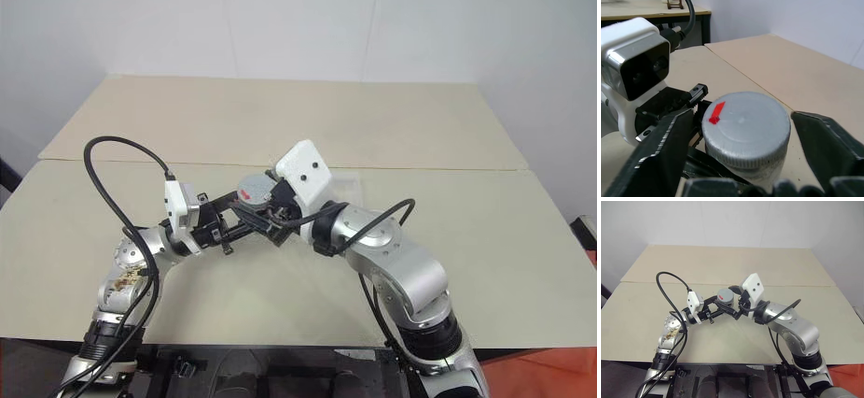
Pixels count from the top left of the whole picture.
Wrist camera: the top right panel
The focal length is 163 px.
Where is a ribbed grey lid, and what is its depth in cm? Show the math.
Location: (745, 127)
Opposite edges: (702, 132), (790, 128)
Span in the image = √((790 - 702)² + (132 - 128)²) = 88 px
True span ≈ 4.9 cm
Depth = focal length · true span / span in the image = 163 · 4.9 / 88 = 9.1 cm
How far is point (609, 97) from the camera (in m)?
0.12
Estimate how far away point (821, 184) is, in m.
0.07
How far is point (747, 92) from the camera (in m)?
0.10
